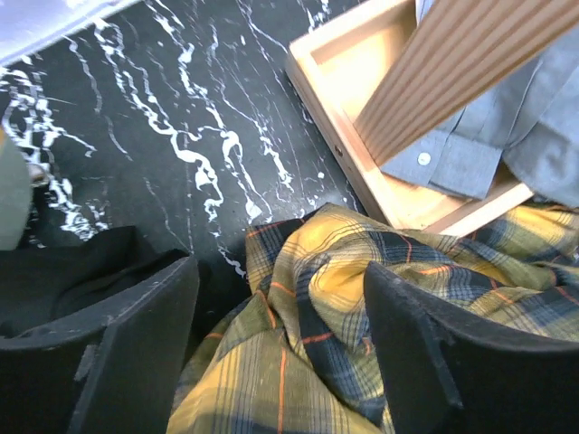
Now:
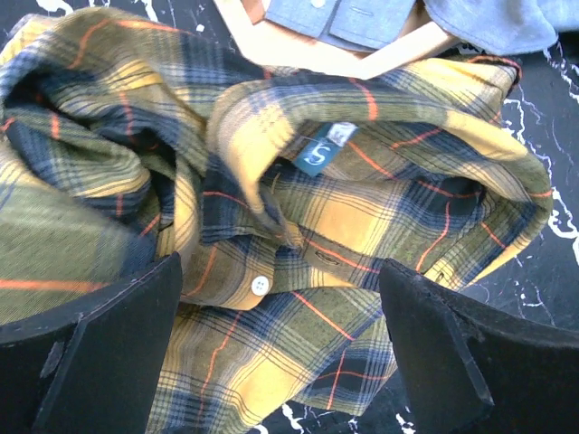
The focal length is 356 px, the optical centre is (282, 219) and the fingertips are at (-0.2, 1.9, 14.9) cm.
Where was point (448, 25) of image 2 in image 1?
[536, 188]
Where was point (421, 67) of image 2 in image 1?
[517, 216]
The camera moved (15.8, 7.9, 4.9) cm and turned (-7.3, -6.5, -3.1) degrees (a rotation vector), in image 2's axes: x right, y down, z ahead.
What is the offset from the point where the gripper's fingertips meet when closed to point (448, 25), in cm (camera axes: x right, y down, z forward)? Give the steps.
In image 1: (536, 188)
Lens distortion: small
With the camera's turn undone = (536, 188) rotated by (7.3, 6.5, 3.1) degrees = (611, 153)
Parallax in x = 611 - 448 = 163 px
Pixels from centre = 611 - 282 = 329 px
Depth = (focal length × move right - pixels from centre × move ahead) / parallax = (356 × 15.8 - 329 × 4.9) / 163 = (5624.8 - 1612.1) / 163 = 4012.7 / 163 = 24.6 cm
Right of the camera ≈ 11.6 cm
Down from the camera ≈ -13.6 cm
From the fingertips = (right, down, depth) - fingertips = (11.6, -13.6, 24.6) - (-0.2, 1.9, 14.9) = (11.8, -15.5, 9.7) cm
Between the fingers? no
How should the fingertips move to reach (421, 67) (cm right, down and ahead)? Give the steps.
In image 1: (517, 216)
Lens distortion: small
With the camera's turn undone = (517, 216) rotated by (7.3, 6.5, 3.1) degrees = (583, 183)
Parallax in x = 583 - 421 = 162 px
Pixels from centre = 583 - 282 = 301 px
Depth = (focal length × move right - pixels from centre × move ahead) / parallax = (356 × 15.8 - 301 × 4.9) / 162 = (5624.8 - 1474.9) / 162 = 4149.9 / 162 = 25.6 cm
Right of the camera ≈ 10.1 cm
Down from the camera ≈ -11.1 cm
From the fingertips = (right, down, depth) - fingertips = (10.1, -11.1, 25.6) - (-0.2, 1.9, 14.9) = (10.3, -13.0, 10.7) cm
Between the fingers? no
